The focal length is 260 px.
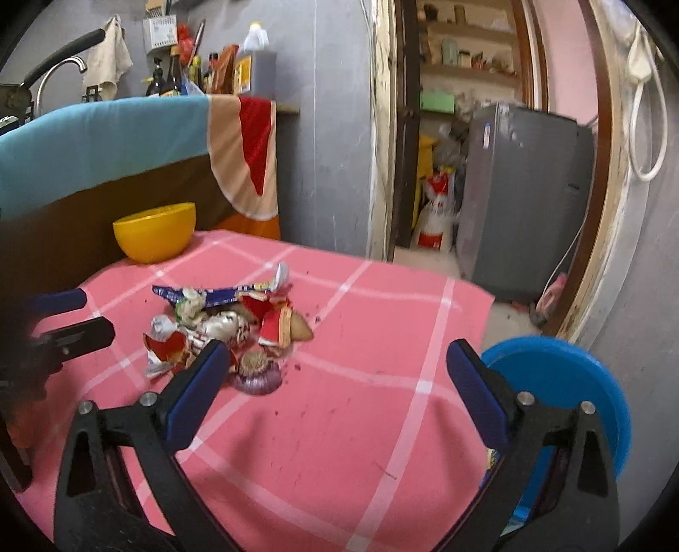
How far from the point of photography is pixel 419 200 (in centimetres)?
150.4

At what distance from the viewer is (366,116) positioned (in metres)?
0.57

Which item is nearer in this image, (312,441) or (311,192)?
(312,441)

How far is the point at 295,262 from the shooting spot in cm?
32.4

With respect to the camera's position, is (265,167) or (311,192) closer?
(265,167)

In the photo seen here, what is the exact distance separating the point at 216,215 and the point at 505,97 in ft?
6.55

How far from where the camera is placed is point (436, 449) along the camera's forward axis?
0.353ft

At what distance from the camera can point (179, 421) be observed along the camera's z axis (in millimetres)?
61

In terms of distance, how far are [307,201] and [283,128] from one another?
23.1cm

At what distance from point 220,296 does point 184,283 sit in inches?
3.63

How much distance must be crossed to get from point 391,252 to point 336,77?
550mm

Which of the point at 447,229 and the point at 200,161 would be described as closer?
the point at 200,161

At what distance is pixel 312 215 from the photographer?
0.75 meters

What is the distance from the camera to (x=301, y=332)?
206 millimetres

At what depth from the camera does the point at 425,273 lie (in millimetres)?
290

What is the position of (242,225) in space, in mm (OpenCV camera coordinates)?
(-206, -98, 550)

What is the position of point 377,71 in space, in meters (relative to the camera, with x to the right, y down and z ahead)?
(0.105, -0.497, 0.509)

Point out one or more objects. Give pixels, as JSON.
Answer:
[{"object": "blue bucket", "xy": [556, 387]}]
